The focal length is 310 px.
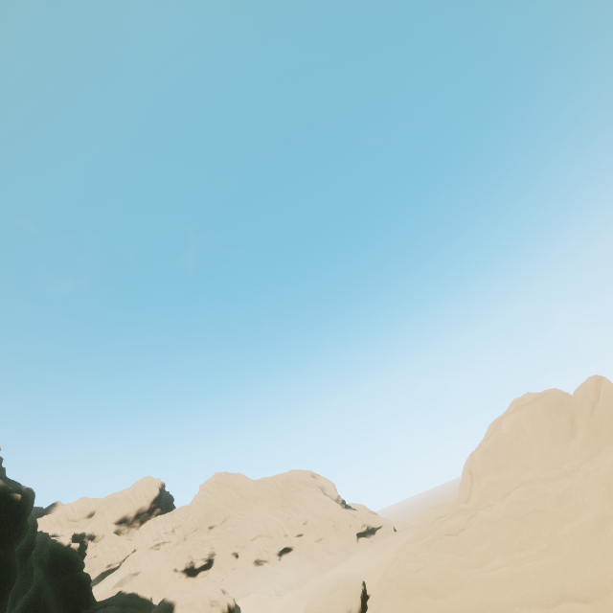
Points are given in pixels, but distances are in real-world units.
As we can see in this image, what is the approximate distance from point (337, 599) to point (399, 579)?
26172mm

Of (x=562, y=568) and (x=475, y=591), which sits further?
(x=475, y=591)

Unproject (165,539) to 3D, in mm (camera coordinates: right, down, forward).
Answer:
(-29529, 48748, 64062)

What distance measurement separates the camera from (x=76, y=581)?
37031 mm

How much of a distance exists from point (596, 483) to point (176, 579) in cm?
7187

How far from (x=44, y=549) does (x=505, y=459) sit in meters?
47.1

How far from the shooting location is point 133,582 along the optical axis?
56500mm

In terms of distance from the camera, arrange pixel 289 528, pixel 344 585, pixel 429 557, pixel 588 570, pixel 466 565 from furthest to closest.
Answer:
1. pixel 289 528
2. pixel 344 585
3. pixel 429 557
4. pixel 466 565
5. pixel 588 570

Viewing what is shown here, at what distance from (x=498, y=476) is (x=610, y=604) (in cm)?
708

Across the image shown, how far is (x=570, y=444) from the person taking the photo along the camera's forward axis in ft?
49.4

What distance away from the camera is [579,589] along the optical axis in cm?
1073

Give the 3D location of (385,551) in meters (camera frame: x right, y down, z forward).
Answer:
(12.28, 38.03, 47.62)

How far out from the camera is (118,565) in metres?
60.1

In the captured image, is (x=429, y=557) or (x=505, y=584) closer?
(x=505, y=584)

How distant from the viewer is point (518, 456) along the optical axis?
55.3 ft

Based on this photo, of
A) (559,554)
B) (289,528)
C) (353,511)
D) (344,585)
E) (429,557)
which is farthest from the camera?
(353,511)

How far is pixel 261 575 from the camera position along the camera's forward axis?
53781 mm

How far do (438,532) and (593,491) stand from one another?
8.32 metres

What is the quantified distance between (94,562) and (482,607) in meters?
78.3

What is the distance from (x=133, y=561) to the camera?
59.0 m

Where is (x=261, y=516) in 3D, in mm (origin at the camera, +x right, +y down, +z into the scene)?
(-9100, 42957, 62625)

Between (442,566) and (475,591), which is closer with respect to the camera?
(475,591)

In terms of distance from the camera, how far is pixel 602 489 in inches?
468
